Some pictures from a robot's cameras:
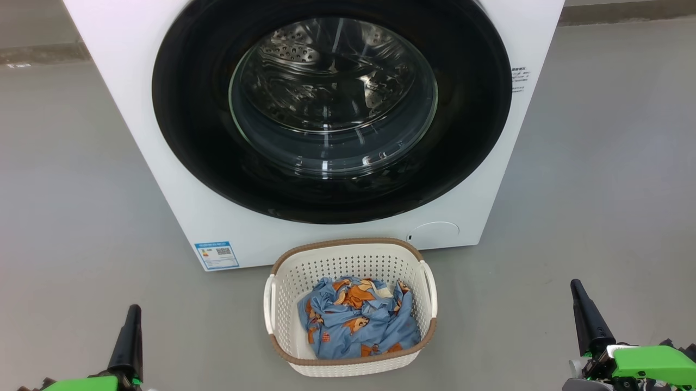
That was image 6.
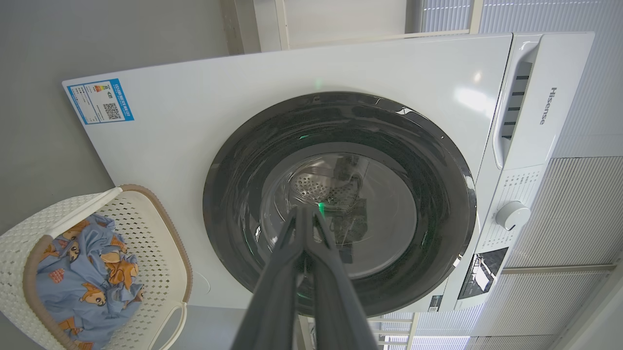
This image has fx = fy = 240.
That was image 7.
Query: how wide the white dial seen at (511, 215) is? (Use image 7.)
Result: 50 millimeters
